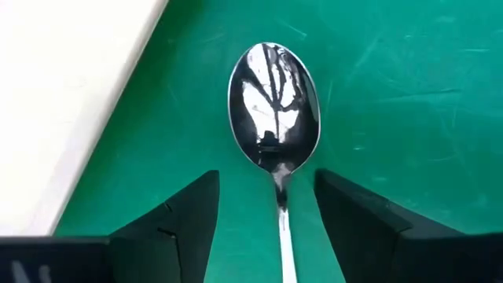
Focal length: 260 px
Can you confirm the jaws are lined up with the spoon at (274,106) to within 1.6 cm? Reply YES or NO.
NO
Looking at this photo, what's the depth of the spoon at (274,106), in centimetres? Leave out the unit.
10.2
